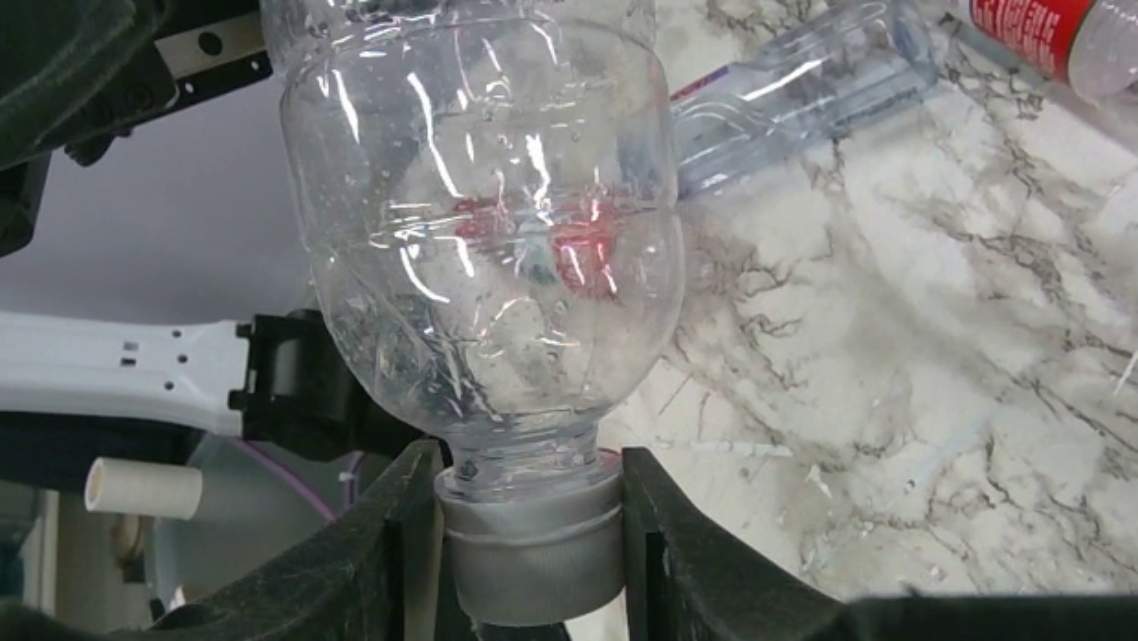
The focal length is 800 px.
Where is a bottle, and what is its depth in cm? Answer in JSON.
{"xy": [457, 22], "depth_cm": 11.0}
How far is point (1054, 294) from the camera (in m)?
0.32
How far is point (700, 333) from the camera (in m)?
0.44
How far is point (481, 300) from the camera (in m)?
0.12
